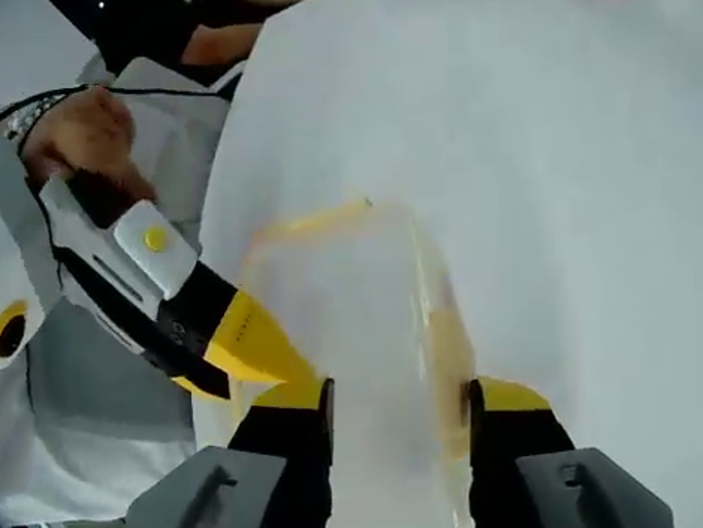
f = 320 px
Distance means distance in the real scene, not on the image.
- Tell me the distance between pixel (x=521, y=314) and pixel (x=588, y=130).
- 15.2 centimeters
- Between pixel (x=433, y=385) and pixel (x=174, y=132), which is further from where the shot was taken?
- Pixel (x=174, y=132)
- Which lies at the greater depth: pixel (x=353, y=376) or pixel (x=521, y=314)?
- Pixel (x=353, y=376)
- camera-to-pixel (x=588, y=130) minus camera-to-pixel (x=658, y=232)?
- 3.9 centimeters
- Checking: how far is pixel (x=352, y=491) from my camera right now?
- 17.7 centimeters
